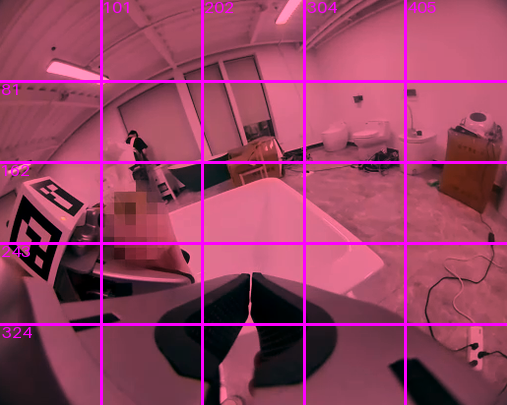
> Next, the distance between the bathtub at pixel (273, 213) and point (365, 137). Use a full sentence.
A straight line from the bathtub at pixel (273, 213) to point (365, 137) would be 2.26 metres long.
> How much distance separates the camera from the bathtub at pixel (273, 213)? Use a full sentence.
From where the picture was taken, the bathtub at pixel (273, 213) is about 0.82 metres away.
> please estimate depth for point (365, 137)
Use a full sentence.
From the lens, point (365, 137) is about 1.91 metres away.
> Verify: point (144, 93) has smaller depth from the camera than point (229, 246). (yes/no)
no
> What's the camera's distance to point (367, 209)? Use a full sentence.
The camera depth at point (367, 209) is 1.20 metres.
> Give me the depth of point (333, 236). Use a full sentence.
Point (333, 236) lies at roughly 0.39 metres from the camera.
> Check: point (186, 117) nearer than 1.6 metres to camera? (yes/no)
no
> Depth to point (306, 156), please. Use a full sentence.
The range from the camera to point (306, 156) is 2.97 metres.
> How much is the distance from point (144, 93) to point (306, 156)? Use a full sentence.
The real-world distance between point (144, 93) and point (306, 156) is approximately 4.03 metres.
